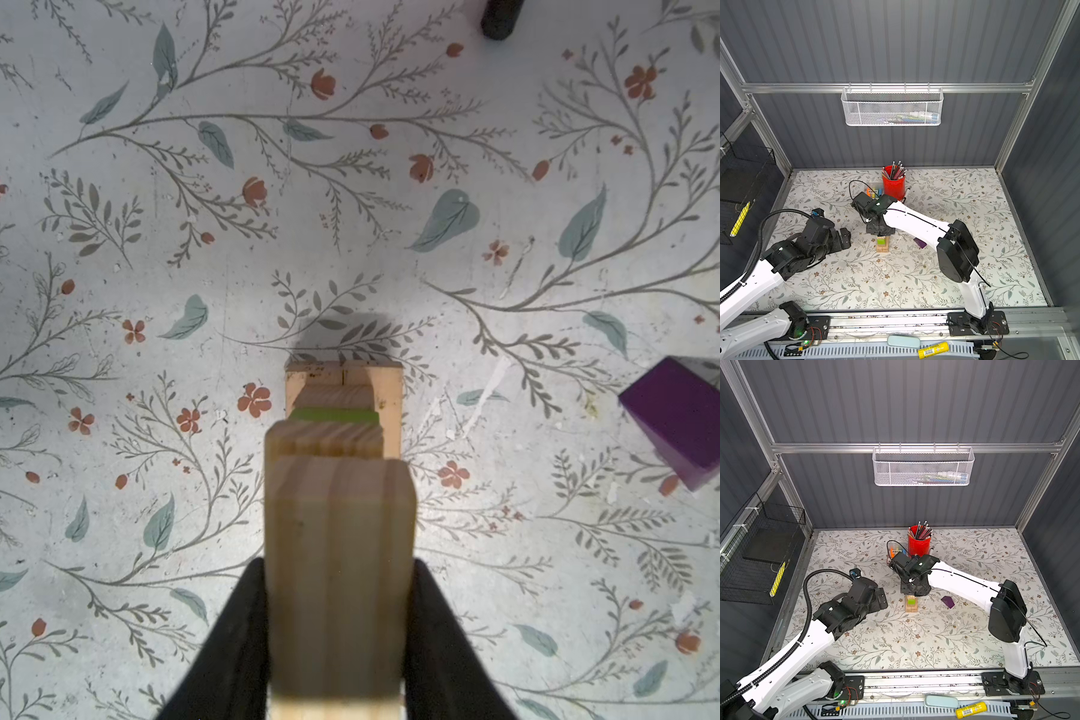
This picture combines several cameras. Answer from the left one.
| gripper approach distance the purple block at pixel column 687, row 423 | 7.7 cm |
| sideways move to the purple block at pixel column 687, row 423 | right by 15.0 cm |
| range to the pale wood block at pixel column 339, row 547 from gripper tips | 2.7 cm |
